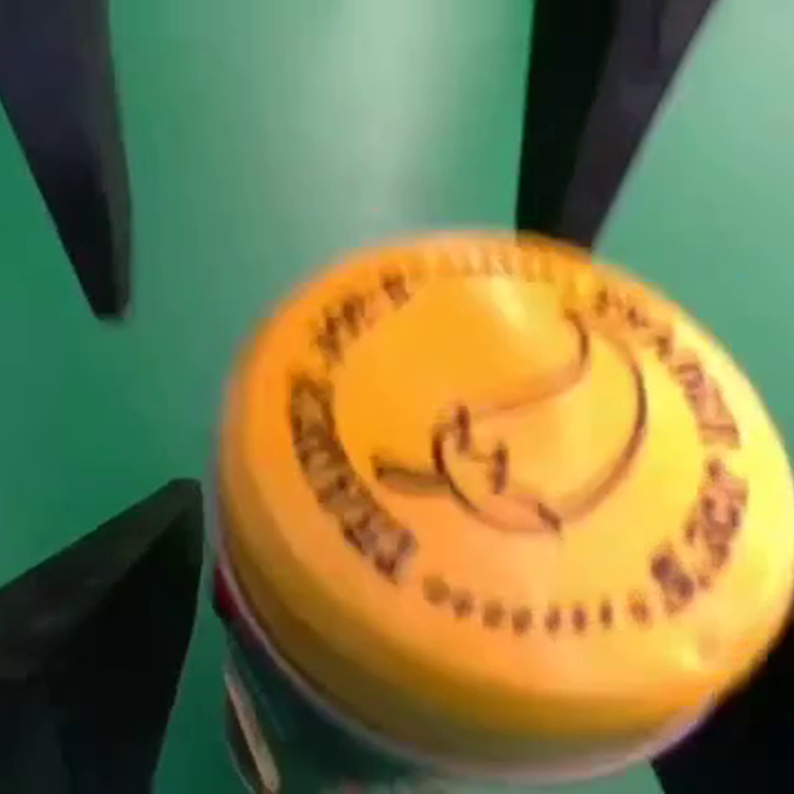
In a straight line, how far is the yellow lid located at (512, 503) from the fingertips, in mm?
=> Around 53 mm
